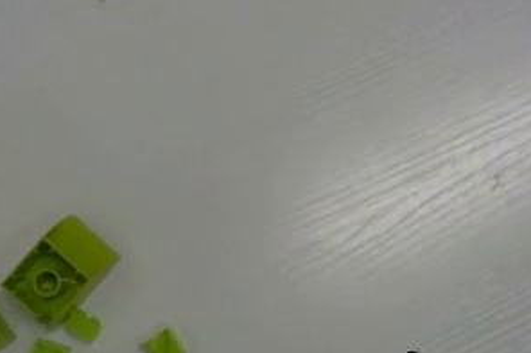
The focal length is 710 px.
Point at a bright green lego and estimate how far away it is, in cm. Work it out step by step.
Pixel: (70, 260)
Edge pixels: (27, 308), (95, 233)
Size in pixels = sqrt((95 - 27)^2 + (308 - 233)^2) = 101 px
Real size: about 4.8 cm
Depth = focal length * real size / size in pixels = 710 * 4.8 / 101 = 33.7 cm
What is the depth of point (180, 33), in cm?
35.4
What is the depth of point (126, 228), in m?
0.35
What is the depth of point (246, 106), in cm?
35.2
